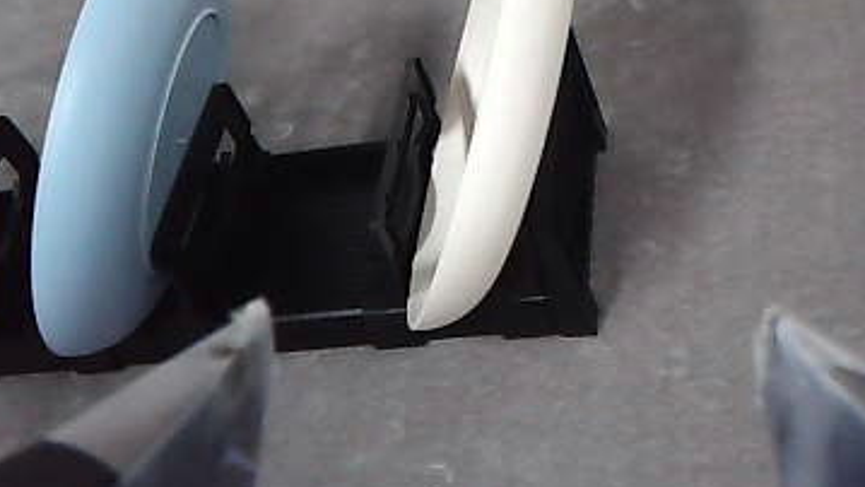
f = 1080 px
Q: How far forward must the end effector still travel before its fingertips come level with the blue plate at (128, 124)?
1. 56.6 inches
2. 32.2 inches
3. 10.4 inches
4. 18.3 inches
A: 3
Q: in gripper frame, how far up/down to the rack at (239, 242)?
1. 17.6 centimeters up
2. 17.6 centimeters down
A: 2
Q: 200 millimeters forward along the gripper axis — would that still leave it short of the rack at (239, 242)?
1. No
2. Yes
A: 2
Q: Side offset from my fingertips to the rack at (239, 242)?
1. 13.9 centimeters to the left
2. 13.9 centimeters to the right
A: 1
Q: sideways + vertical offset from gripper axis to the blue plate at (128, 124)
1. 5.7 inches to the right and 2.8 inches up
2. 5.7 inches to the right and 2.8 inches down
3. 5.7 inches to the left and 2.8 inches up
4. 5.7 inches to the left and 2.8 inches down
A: 4
